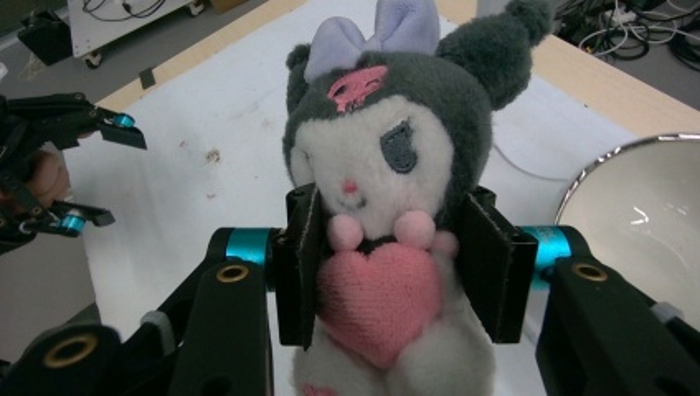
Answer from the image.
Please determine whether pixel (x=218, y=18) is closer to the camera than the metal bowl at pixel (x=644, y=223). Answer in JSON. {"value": false}
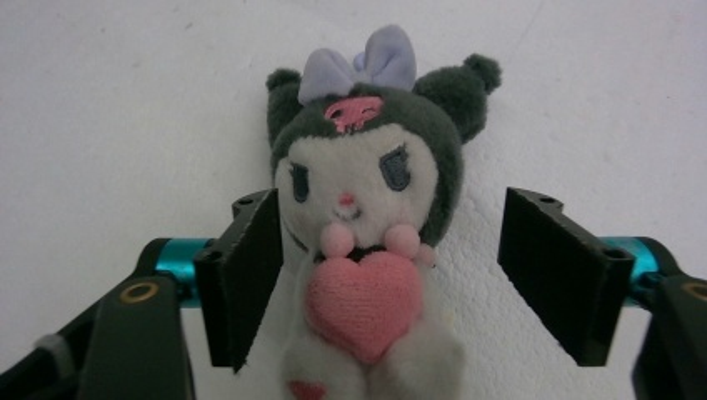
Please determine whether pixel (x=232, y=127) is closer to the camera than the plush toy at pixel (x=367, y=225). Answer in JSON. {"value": false}
